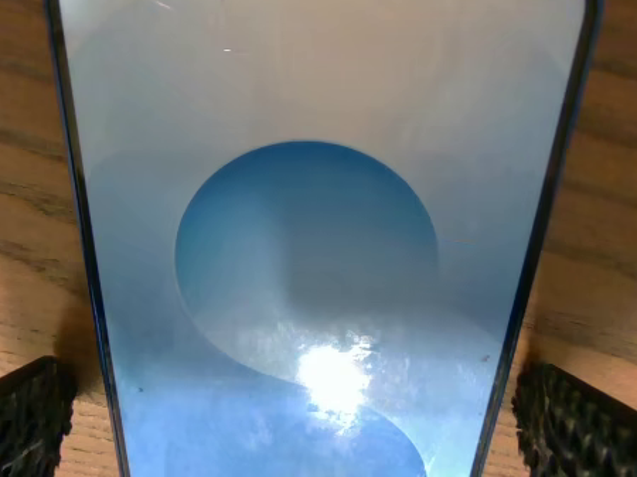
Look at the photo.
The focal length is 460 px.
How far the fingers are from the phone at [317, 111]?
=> Close to 58mm.
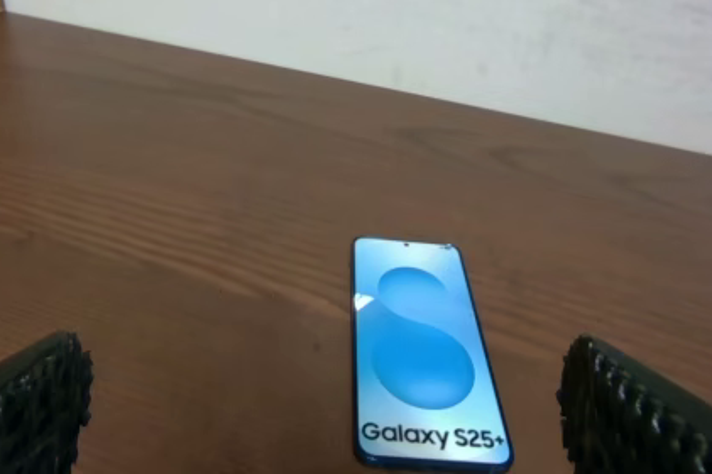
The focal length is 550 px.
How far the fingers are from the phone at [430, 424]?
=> Close to 195mm.
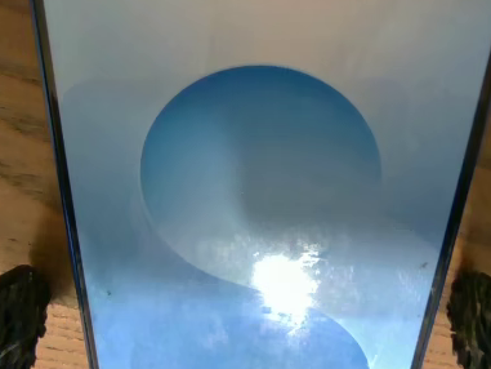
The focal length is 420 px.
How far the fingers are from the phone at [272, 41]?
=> Close to 57mm.
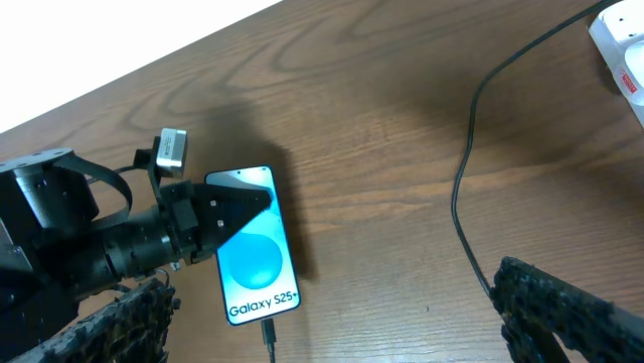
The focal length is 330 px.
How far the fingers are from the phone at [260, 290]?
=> Close to 248mm.
